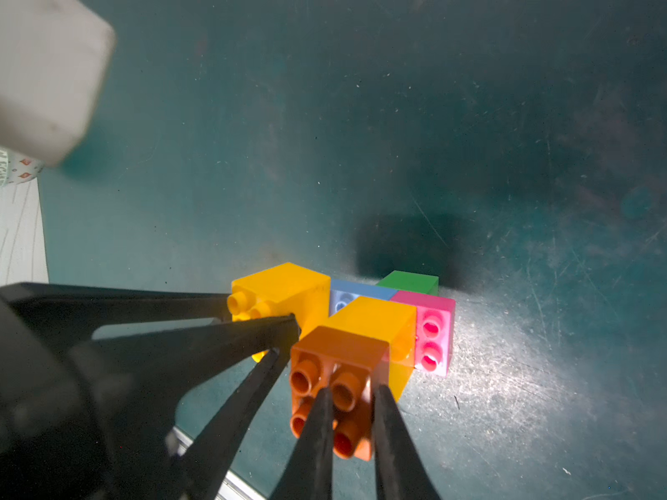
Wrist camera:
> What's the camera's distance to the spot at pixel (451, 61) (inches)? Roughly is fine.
about 7 in
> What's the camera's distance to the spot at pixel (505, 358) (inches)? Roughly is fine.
about 7 in
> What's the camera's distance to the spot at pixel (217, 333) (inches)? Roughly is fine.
about 4 in
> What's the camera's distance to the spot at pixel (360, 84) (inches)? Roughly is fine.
about 8 in
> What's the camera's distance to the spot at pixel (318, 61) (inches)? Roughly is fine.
about 8 in
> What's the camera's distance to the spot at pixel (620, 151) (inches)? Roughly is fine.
about 5 in
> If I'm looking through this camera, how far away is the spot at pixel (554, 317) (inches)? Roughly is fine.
about 6 in
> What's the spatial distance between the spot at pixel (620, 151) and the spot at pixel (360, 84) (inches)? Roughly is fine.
about 6 in
